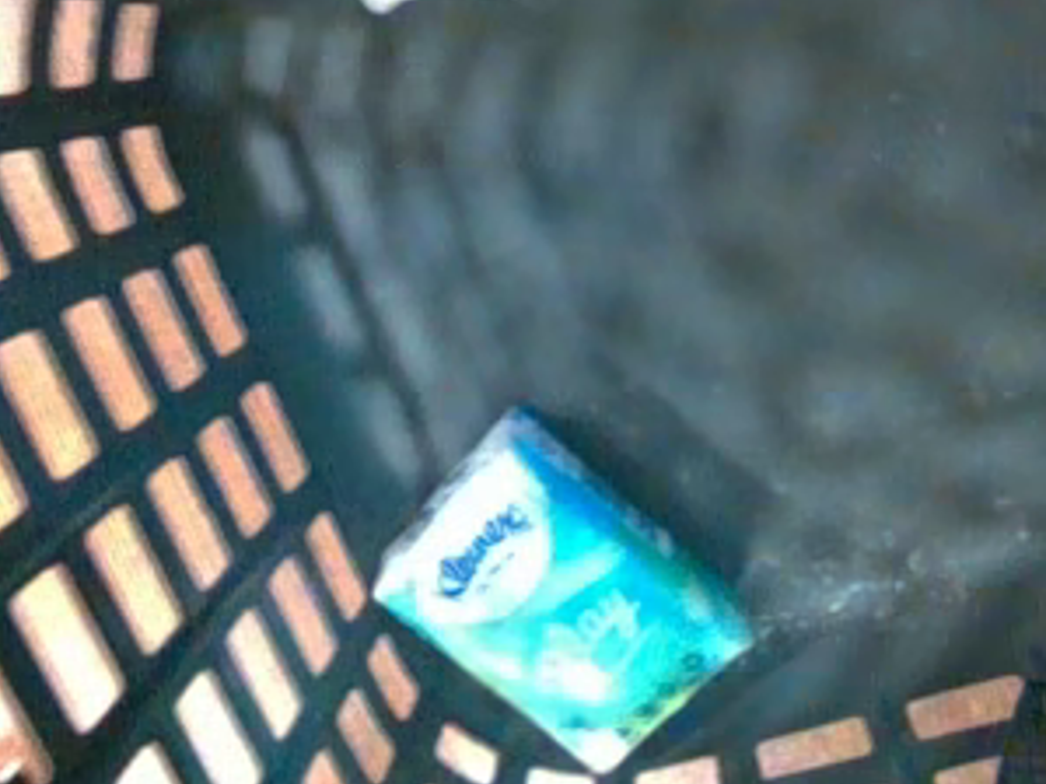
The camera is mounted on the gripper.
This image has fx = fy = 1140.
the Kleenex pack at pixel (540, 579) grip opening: 0.074 metres.
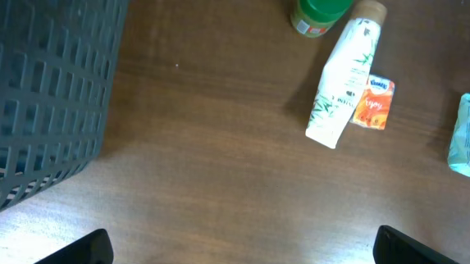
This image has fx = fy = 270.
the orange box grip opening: 0.046 metres.
